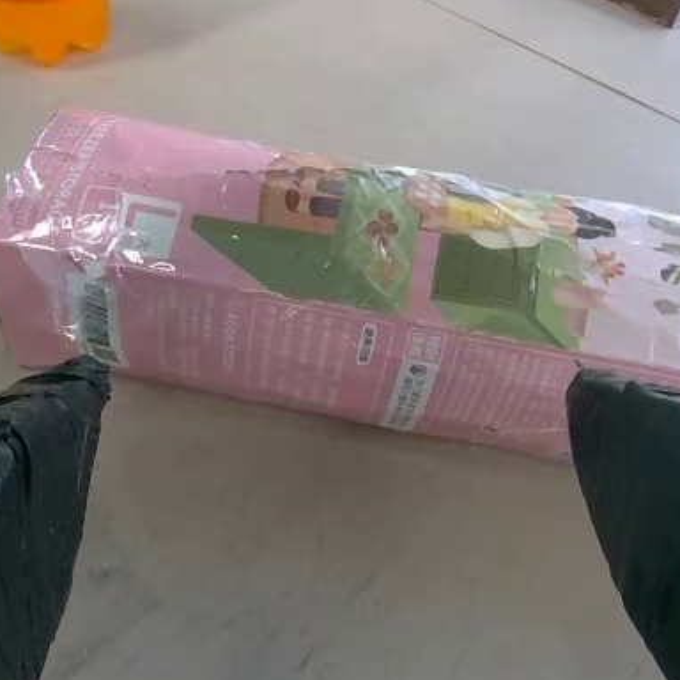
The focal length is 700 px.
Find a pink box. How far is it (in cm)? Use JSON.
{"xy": [406, 300], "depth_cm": 15.0}
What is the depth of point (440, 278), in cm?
15.3
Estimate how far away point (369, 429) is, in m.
0.18
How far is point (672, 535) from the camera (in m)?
0.07
